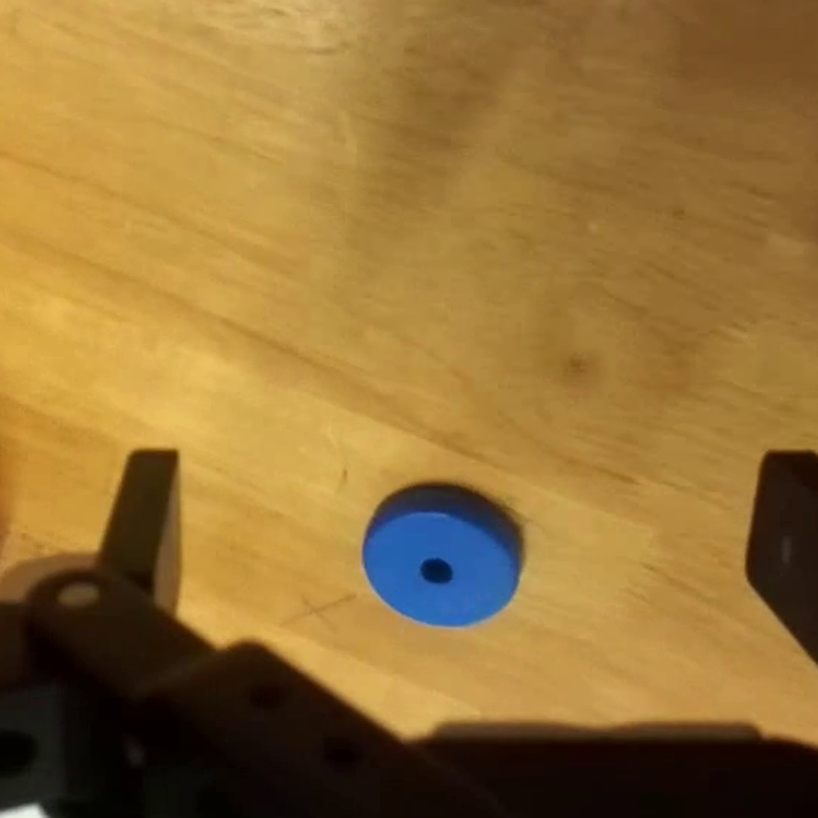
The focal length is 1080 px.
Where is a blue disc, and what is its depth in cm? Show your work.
Pixel: (469, 561)
Edges: (363, 539), (520, 570)
Size in the image = sqrt((520 - 363)^2 + (570 - 539)^2) = 160 px
Real size ≈ 3.8 cm
Depth = focal length * real size / size in the image = 1080 * 3.8 / 160 = 25.6 cm
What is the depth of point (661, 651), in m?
0.269
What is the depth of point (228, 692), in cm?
9.1
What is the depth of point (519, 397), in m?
0.245
